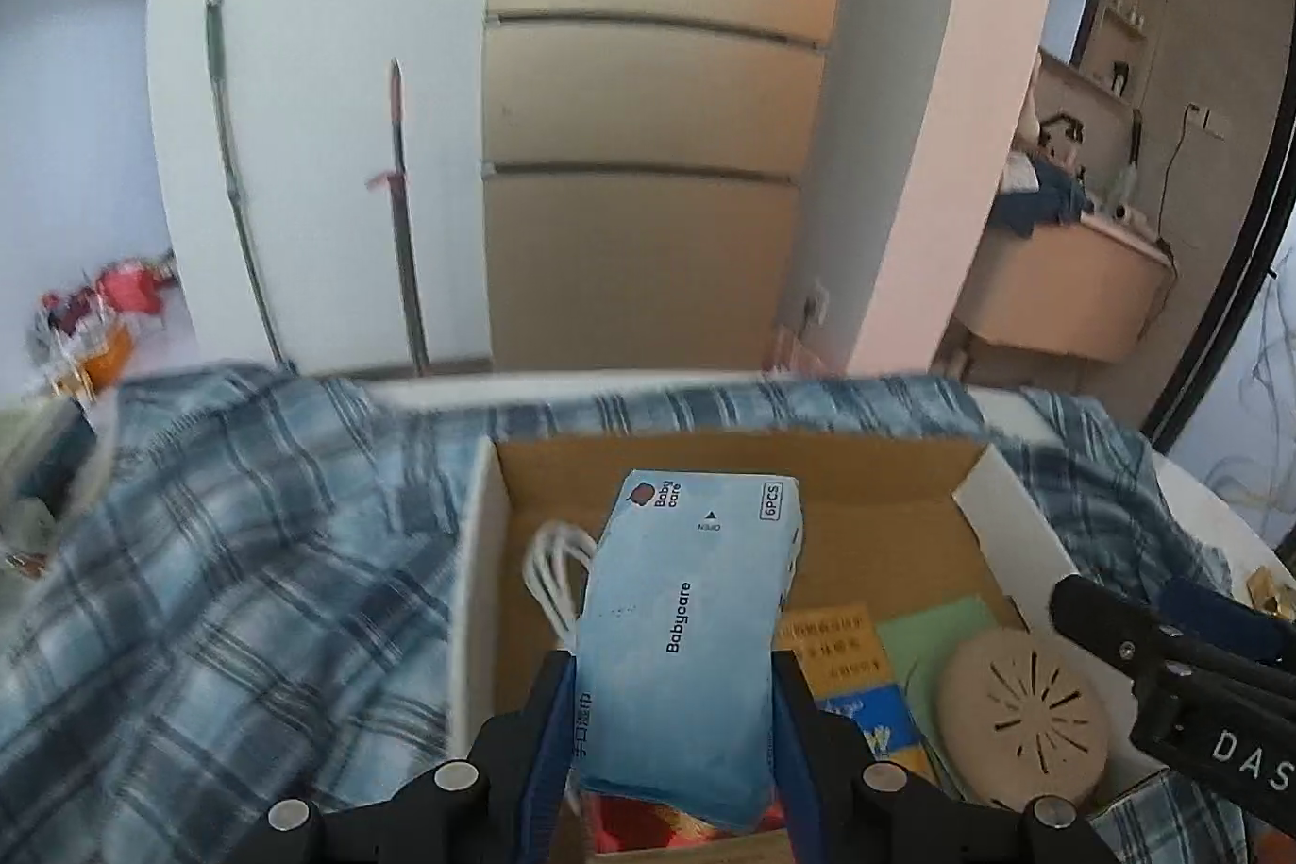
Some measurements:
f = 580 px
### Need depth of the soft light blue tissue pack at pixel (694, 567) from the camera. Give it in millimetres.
121 millimetres

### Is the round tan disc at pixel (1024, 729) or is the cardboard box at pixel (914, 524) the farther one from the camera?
The cardboard box

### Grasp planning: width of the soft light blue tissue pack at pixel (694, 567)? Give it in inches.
1.6 inches

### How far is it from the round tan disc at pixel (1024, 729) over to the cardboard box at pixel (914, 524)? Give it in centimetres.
12.5 centimetres

